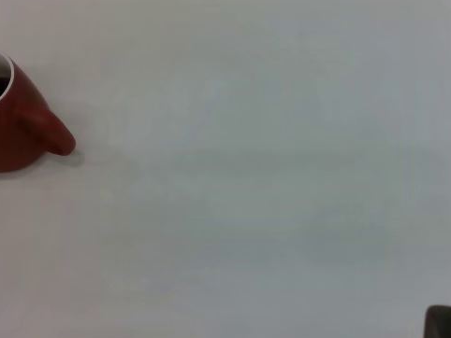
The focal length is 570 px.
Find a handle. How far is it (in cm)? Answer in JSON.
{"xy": [39, 119], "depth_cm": 49.3}
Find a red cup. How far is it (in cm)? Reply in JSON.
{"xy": [21, 129], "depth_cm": 49.7}
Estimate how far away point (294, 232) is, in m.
0.521
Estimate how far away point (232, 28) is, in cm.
64.9
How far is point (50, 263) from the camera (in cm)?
50.6
